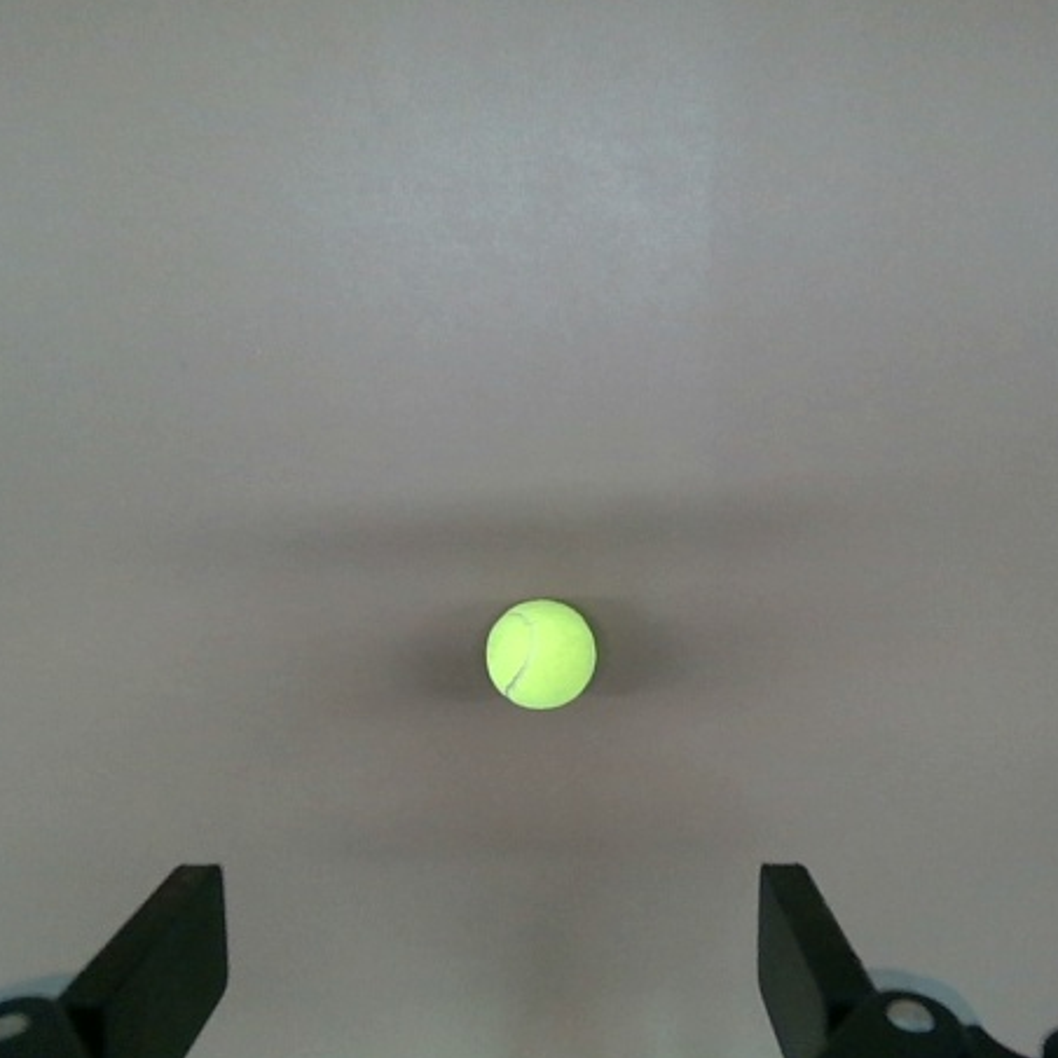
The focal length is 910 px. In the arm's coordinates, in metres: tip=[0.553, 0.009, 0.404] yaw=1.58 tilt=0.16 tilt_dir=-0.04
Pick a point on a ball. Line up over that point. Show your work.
Ball: pixel (541, 651)
Spot straight below the gripper: (540, 473)
Error right in the image ≈ 0.000 m
Error up in the image ≈ -0.086 m
Image right, in the arm's axes = (cos(yaw), sin(yaw)) = (cos(1.58), sin(1.58)) = (-0.009, 1.000)
Image up, in the arm's axes = (-sin(yaw), cos(yaw)) = (-1.000, -0.009)
Move = error right × image right + error up × image up = 0.000 × (-0.009, 1.000) + (-0.086) × (-1.000, -0.009) = (0.086, 0.001) m
New position = tip + move = (0.553, 0.009) + (0.086, 0.001) = (0.639, 0.010) m
Distance to move = √(0.086² + 0.001²) = 0.086 m
Lined up to begin with (within 0.02 m)? 0.086 ≥ 0.02, so no
